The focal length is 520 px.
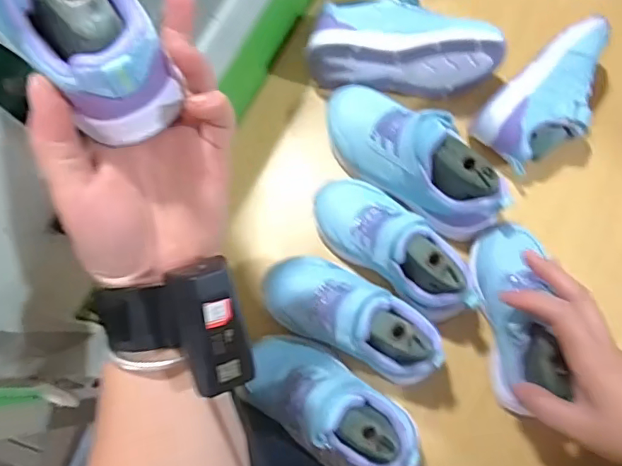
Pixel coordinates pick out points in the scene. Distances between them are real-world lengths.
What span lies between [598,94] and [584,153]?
0.240 ft

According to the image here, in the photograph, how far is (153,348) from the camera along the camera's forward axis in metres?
0.29

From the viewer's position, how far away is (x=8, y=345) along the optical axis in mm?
357

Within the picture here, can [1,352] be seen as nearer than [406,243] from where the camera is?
Yes

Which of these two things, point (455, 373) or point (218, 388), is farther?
point (455, 373)

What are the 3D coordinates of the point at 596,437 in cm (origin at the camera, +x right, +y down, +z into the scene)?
(19.9, 14.2, 35.2)

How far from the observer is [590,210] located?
494 mm

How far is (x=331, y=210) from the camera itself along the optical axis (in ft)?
1.57

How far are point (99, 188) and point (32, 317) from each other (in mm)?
155

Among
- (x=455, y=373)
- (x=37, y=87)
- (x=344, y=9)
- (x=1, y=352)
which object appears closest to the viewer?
(x=37, y=87)

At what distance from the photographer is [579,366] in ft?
1.18

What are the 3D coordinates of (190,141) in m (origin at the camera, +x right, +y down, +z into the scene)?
(-0.066, -0.050, 0.288)

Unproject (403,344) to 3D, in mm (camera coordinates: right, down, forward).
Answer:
(72, 86, 399)

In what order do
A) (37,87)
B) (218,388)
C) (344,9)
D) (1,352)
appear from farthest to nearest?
(344,9)
(1,352)
(218,388)
(37,87)

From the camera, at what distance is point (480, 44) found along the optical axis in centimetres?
47.3

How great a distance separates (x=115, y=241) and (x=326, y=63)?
311mm

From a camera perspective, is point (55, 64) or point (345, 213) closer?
point (55, 64)

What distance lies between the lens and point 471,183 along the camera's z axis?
1.402 ft

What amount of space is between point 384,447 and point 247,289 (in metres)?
0.19

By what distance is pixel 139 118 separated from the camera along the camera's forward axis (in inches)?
10.61

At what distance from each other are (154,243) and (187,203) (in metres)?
0.03

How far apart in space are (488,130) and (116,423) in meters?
0.39

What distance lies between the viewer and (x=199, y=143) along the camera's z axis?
0.29 meters
